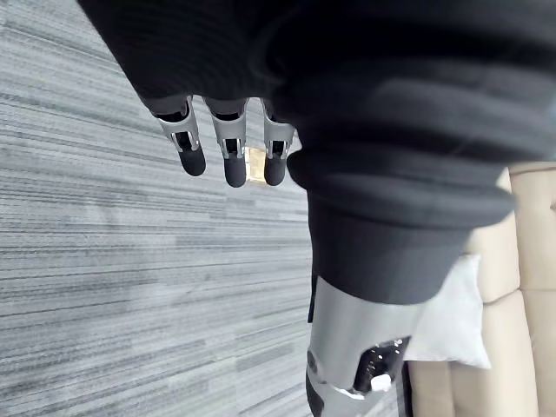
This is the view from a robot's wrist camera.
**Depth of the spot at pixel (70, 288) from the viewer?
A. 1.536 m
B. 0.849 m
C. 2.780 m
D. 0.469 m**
D.

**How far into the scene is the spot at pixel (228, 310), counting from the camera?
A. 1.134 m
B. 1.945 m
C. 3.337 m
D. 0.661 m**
D.

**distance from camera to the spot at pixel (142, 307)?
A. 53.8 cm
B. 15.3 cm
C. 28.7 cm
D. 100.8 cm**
A.

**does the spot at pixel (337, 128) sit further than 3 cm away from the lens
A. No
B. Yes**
B.

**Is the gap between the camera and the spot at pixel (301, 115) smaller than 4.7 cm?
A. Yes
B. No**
B.

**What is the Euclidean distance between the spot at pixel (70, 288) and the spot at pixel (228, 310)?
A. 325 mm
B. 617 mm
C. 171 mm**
A.

